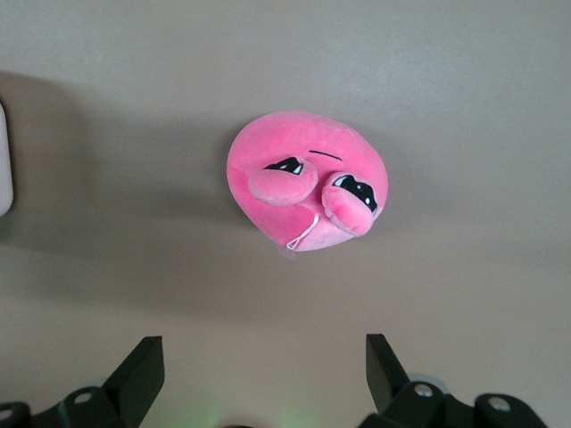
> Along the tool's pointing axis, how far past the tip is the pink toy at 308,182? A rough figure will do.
0.13 m
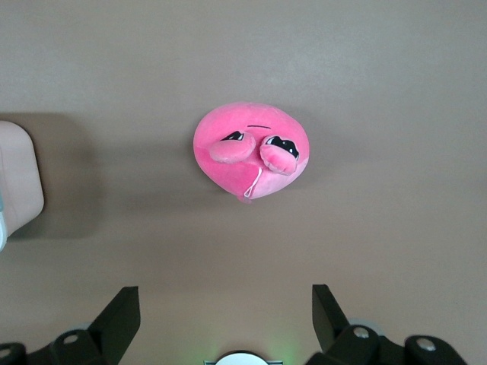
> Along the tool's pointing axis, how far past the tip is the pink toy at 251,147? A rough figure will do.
0.22 m
